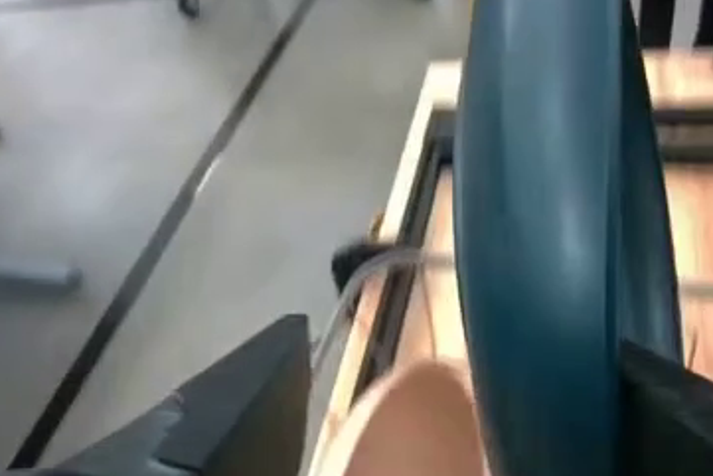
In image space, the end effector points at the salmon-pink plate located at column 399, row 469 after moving down.
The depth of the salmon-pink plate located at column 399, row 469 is 33.8 cm.
